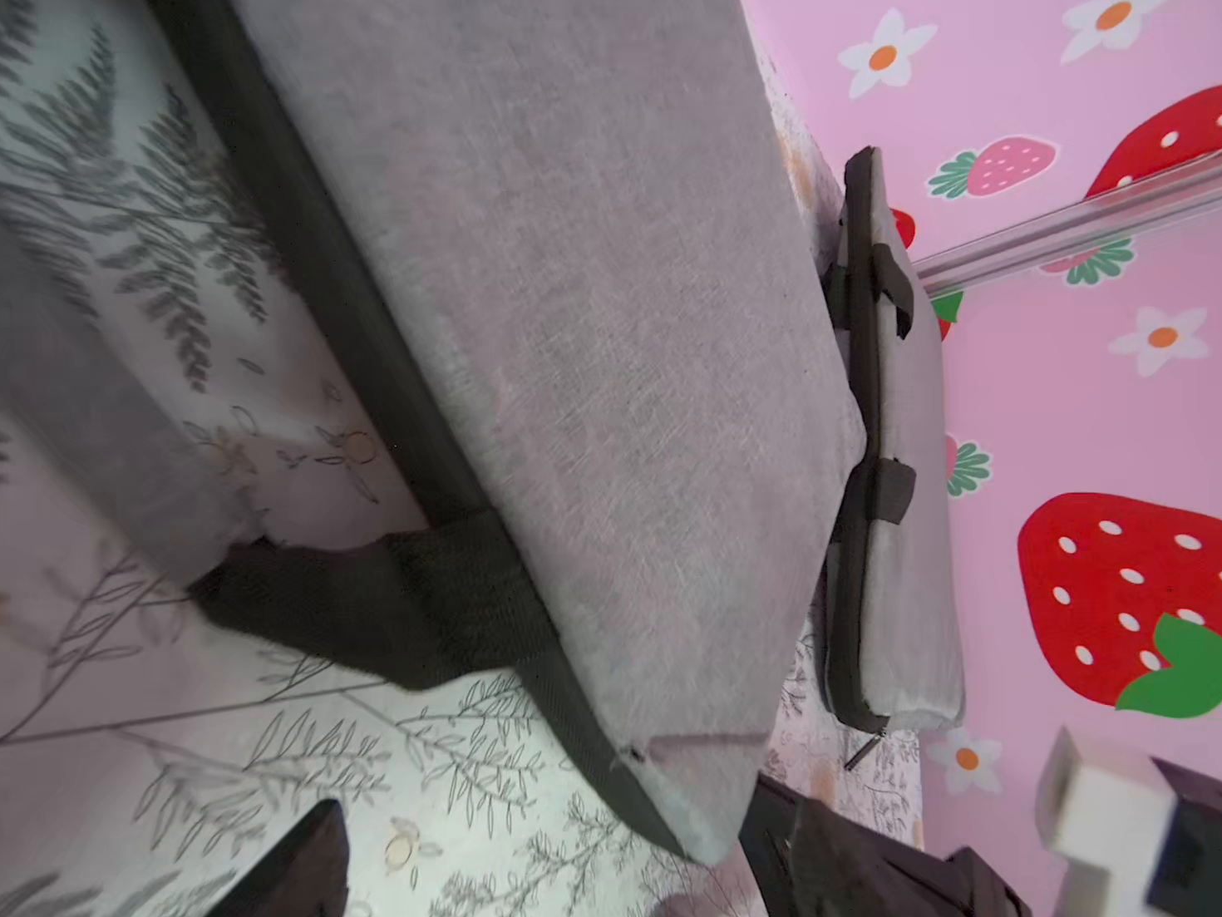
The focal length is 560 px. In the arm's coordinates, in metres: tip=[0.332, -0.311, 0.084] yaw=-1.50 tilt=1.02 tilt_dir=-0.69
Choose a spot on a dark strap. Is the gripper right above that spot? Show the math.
Dark strap: at (421, 608)
Where the gripper would land: (380, 758)
Error right in the image: about -0.012 m (measured in the arm's xy plane; from this camera angle, the point appears right of the landing spot)
Error up in the image: about 0.034 m
Image right, in the arm's axes = (cos(yaw), sin(yaw)) = (cos(-1.50), sin(-1.50)) = (0.071, -0.997)
Image up, in the arm's axes = (-sin(yaw), cos(yaw)) = (0.997, 0.071)
Move = error right * image right + error up * image up = -0.012 * (0.071, -0.997) + 0.034 * (0.997, 0.071) = (0.033, 0.014) m
Target = tip + move = (0.332, -0.311) + (0.033, 0.014) = (0.365, -0.297) m
Distance to move = sqrt(0.033^2 + 0.014^2) = 0.036 m
Lined up (within 0.02 m)? 0.036 >= 0.02, so no
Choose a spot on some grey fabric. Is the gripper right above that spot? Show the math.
Grey fabric: at (126, 462)
Where the gripper would land: (380, 758)
Error right in the image: about -0.058 m
Error up in the image: about 0.059 m
Image right, in the arm's axes = (cos(yaw), sin(yaw)) = (cos(-1.50), sin(-1.50)) = (0.071, -0.997)
Image up, in the arm's axes = (-sin(yaw), cos(yaw)) = (0.997, 0.071)
Move = error right * image right + error up * image up = -0.058 * (0.071, -0.997) + 0.059 * (0.997, 0.071) = (0.055, 0.062) m
Target = tip + move = (0.332, -0.311) + (0.055, 0.062) = (0.387, -0.249) m
Distance to move = sqrt(0.055^2 + 0.062^2) = 0.083 m
Lined up (within 0.02 m)? 0.083 >= 0.02, so no
